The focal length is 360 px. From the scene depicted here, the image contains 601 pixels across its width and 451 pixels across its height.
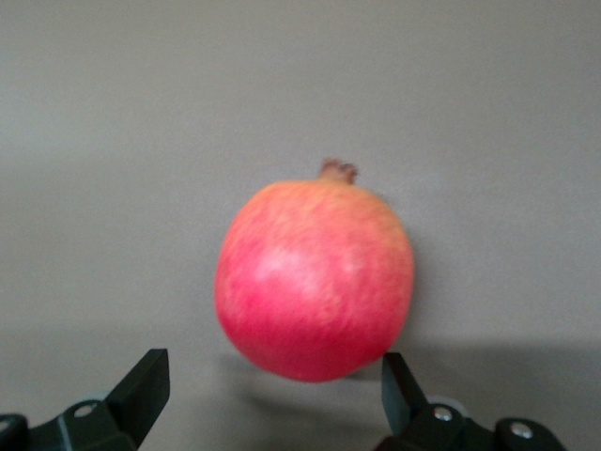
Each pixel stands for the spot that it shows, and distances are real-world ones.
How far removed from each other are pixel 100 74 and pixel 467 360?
0.28m

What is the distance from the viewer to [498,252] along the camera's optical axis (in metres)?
0.17

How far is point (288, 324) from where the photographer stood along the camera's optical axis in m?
0.12

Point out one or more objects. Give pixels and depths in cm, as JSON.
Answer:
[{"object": "red-orange pomegranate", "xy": [314, 283], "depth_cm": 11.9}]

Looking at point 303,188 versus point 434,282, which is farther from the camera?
point 434,282

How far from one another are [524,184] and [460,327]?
2.85 inches

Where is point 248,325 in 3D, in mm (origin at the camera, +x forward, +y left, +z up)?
(125, 19, -34)

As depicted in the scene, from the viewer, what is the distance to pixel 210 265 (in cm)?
19.9

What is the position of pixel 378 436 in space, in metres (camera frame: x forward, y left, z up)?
(0.163, -0.034, -0.095)

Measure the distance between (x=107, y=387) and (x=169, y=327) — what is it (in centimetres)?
5.0

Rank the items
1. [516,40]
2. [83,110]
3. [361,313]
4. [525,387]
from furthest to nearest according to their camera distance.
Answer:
1. [83,110]
2. [516,40]
3. [525,387]
4. [361,313]

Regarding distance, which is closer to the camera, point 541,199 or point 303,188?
point 303,188

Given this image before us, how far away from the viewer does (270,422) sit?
17.6 cm

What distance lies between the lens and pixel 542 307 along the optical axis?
0.16 meters

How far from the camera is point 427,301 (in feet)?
0.55

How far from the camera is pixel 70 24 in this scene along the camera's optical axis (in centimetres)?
26.2

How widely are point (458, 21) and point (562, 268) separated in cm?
13.4

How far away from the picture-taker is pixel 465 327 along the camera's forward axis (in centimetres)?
16.3
